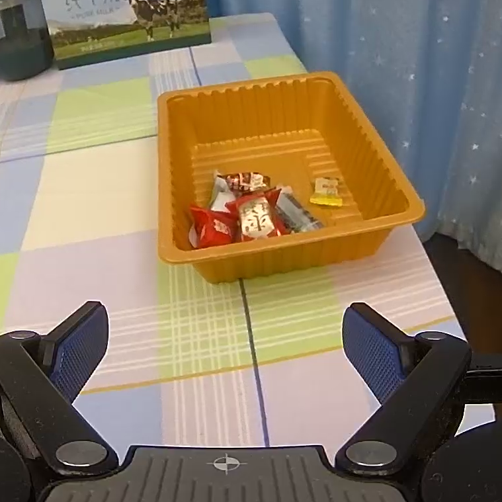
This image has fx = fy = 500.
Input: I'd like to know the width of the orange tray located at x=294, y=130.
Output: roughly 8.5 inches
Input: What's the camera's distance to the orange tray located at x=294, y=130?
Output: The depth is 23.8 inches.
